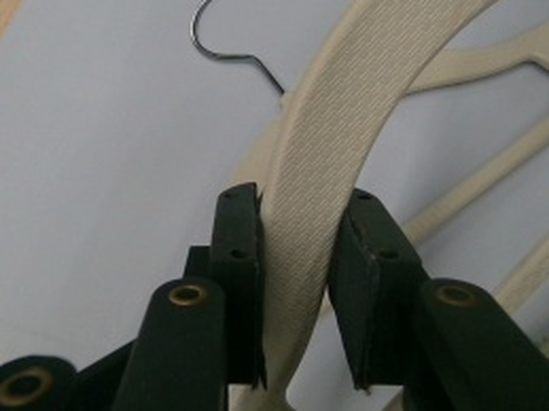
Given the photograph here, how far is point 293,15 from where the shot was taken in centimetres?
19.8

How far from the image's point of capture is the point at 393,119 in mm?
169

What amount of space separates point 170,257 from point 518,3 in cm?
16.0

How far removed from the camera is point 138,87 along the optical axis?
0.689ft

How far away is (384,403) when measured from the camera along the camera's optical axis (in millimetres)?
133

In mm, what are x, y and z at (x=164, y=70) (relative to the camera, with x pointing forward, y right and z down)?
(209, -51, -62)

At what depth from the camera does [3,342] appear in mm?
185

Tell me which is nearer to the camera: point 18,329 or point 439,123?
point 439,123

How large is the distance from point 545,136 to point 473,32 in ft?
0.160

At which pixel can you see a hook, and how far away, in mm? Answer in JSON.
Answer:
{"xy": [193, 28], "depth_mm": 212}

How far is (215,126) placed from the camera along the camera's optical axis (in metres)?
0.191

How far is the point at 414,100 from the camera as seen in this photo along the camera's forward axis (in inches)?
6.68

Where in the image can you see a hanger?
[359,70]

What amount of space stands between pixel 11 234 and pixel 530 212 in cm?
20.7

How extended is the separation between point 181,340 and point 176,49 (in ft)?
0.586

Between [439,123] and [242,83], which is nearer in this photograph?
[439,123]

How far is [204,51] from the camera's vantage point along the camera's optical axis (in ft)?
0.672

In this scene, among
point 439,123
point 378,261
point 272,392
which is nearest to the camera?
point 378,261

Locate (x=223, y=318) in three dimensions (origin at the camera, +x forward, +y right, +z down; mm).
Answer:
(66, -7, 16)
